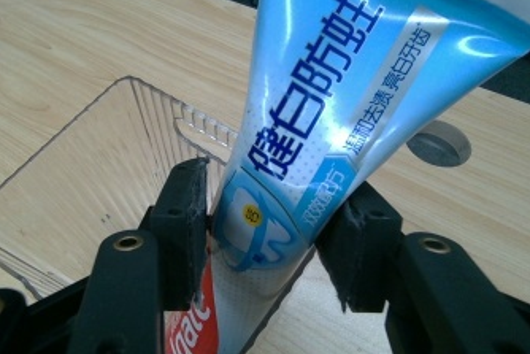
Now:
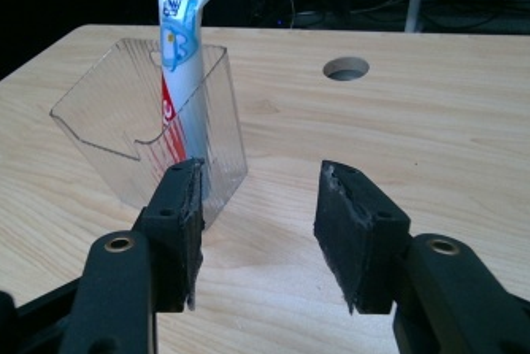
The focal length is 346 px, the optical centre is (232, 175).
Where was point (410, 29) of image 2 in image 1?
hidden
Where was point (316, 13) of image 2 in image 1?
out of view
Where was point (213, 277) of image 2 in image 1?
out of view
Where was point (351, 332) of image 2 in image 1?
out of view
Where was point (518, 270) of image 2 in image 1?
out of view
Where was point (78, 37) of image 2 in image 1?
out of view
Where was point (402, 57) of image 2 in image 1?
[518, 147]
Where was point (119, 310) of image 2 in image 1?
on the gripper
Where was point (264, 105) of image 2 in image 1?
hidden
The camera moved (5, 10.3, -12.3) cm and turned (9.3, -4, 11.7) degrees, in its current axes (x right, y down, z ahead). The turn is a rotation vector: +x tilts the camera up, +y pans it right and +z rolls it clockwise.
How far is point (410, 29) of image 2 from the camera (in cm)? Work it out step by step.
Same point in image 1: hidden, so can't triangulate
Depth ≈ 147.0 cm
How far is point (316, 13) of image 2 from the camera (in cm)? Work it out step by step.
Same point in image 1: out of view, so can't triangulate
Depth ≈ 188.4 cm
